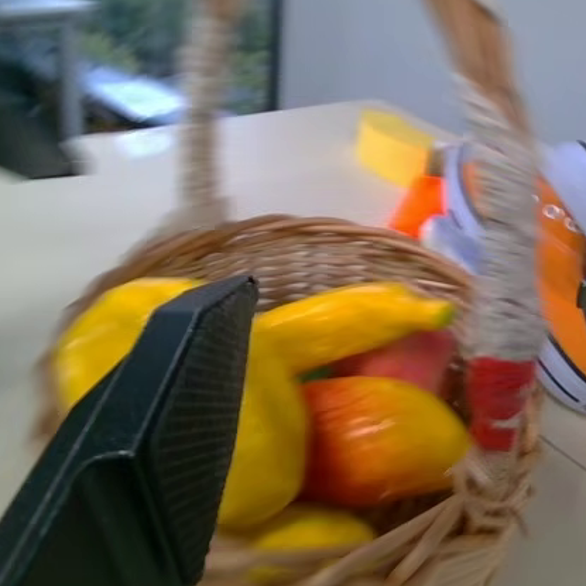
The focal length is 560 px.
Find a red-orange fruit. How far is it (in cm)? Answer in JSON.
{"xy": [381, 432], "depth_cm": 20.8}
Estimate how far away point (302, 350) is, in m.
0.238
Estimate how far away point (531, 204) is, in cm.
13.3
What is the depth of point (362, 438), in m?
0.208
